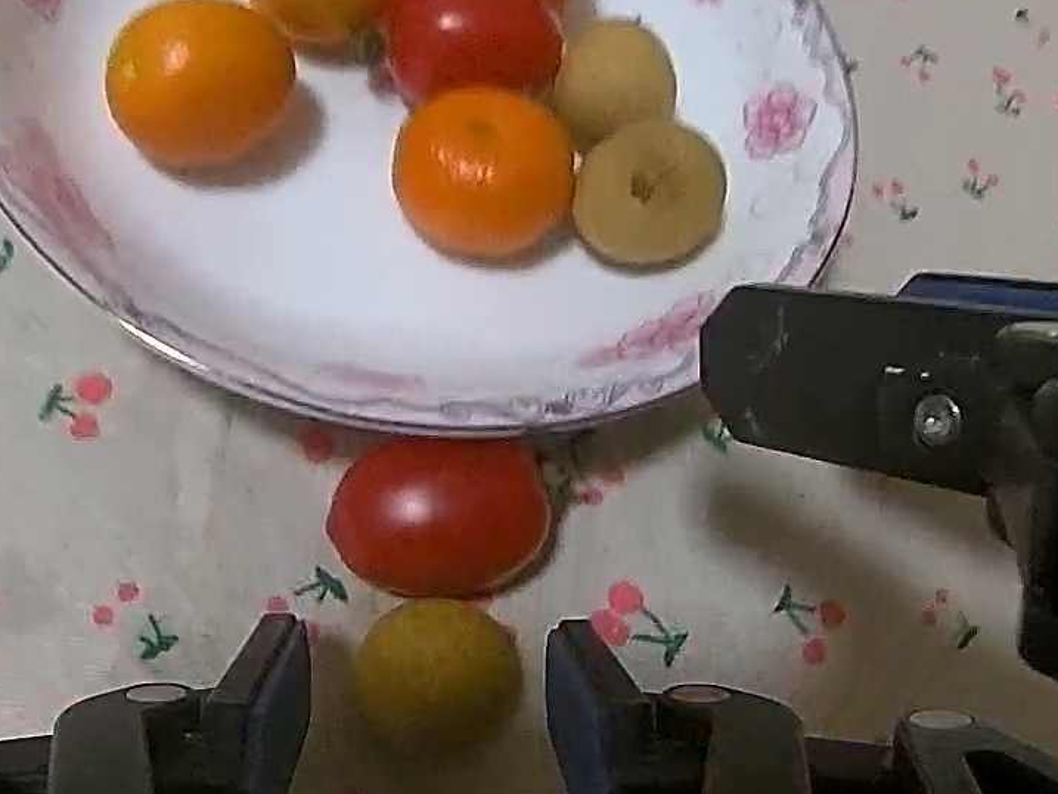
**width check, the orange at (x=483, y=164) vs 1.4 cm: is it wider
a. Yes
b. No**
a

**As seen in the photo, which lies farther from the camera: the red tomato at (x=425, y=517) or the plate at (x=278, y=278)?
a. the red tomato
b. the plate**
b

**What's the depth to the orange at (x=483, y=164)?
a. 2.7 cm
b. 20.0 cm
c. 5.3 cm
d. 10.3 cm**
b

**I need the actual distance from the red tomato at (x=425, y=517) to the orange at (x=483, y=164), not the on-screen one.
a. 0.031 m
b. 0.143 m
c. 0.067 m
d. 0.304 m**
c

